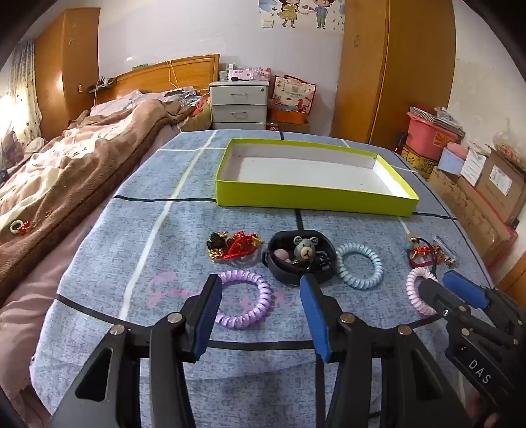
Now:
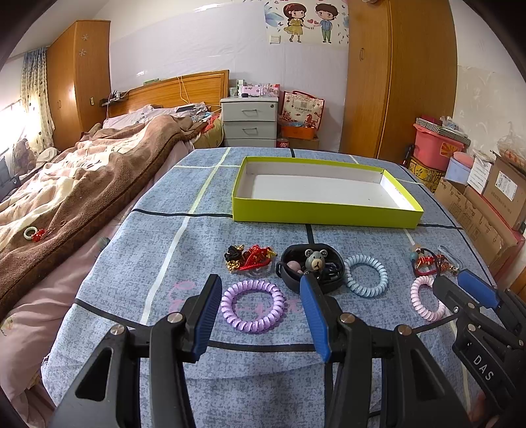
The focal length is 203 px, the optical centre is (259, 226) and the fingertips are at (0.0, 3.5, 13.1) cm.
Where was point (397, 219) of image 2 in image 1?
[391, 205]
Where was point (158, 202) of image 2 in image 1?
[141, 187]
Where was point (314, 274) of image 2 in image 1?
[304, 264]
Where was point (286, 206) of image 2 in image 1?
[274, 189]
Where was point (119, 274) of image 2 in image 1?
[99, 265]
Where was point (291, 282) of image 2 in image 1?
[278, 273]
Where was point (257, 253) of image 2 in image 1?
[242, 240]
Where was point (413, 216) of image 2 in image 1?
[408, 203]
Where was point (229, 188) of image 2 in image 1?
[214, 171]
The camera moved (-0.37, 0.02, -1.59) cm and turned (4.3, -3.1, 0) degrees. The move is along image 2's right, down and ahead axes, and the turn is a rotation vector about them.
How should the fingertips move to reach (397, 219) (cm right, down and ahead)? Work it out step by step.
In image 1: (391, 205)
Lens distortion: too large to triangulate
Depth by eye ≈ 23.2 cm
Right of the camera ≈ 19.0 cm
Down from the camera ≈ -1.0 cm
Offset = (right, down, depth) - fingertips = (19.0, -1.0, 23.2) - (0.0, 3.5, 13.1) = (19.0, -4.5, 10.1) cm
Between the fingers? no
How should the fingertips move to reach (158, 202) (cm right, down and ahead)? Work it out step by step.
In image 1: (141, 187)
Lens distortion: too large to triangulate
Depth by eye ≈ 28.6 cm
Right of the camera ≈ -15.7 cm
Down from the camera ≈ -3.8 cm
Offset = (right, down, depth) - fingertips = (-15.7, -3.8, 28.6) - (0.0, 3.5, 13.1) = (-15.7, -7.3, 15.5) cm
Between the fingers? no
